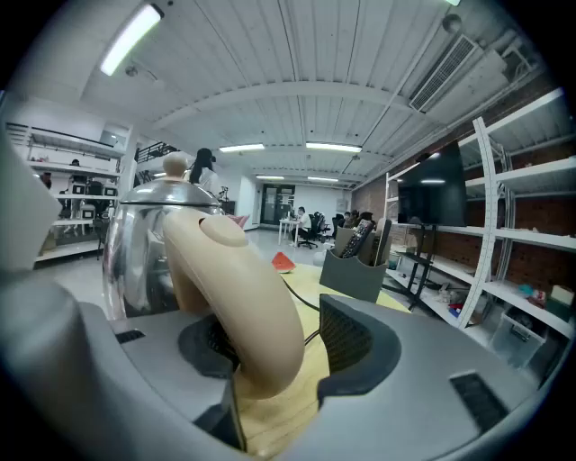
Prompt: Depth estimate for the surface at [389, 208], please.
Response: Roughly 238.2 cm

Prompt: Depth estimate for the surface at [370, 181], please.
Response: Roughly 428.1 cm

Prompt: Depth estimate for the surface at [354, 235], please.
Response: Roughly 34.8 cm

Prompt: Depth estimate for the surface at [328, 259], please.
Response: Roughly 35.5 cm

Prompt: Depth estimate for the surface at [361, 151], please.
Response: Roughly 321.4 cm

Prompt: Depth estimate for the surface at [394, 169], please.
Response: Roughly 285.5 cm

